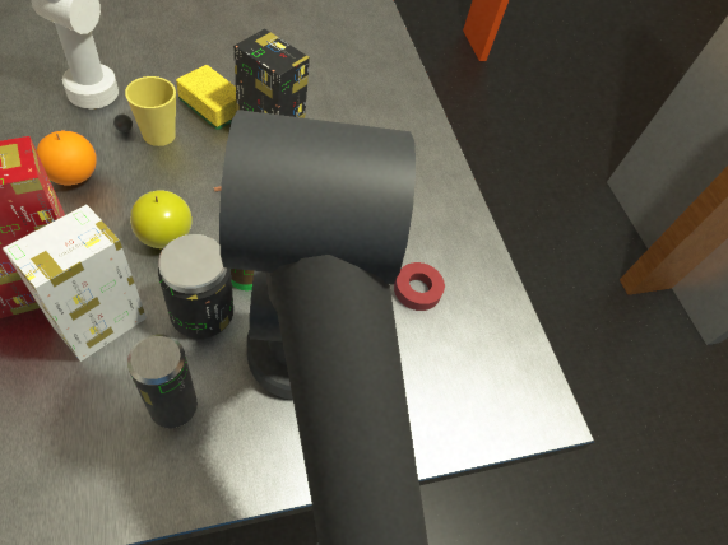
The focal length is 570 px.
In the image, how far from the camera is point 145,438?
2.072ft

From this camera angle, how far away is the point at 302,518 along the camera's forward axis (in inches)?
58.74

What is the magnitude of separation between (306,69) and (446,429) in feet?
1.72

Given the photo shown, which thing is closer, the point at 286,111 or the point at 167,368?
the point at 167,368

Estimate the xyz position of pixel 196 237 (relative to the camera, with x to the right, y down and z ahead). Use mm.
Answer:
(-189, -40, 645)

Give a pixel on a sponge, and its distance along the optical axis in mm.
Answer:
(208, 96), 890 mm

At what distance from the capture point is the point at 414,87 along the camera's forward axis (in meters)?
1.04

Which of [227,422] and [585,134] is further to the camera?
[585,134]

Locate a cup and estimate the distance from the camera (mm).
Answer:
(158, 117), 818 mm

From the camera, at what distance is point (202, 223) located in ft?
2.63

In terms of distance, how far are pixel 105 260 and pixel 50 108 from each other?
0.45m

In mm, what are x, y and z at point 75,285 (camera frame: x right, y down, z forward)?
(-290, 13, 573)

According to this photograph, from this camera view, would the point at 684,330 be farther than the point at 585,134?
No

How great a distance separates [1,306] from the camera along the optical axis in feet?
2.19

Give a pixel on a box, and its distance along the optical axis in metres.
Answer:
[79, 280], 0.572 metres

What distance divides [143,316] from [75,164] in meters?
0.24

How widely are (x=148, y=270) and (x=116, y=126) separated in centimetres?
26.0

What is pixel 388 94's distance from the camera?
101.5cm

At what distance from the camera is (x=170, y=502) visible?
1.968 feet

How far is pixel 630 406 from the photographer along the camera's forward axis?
1.81 m
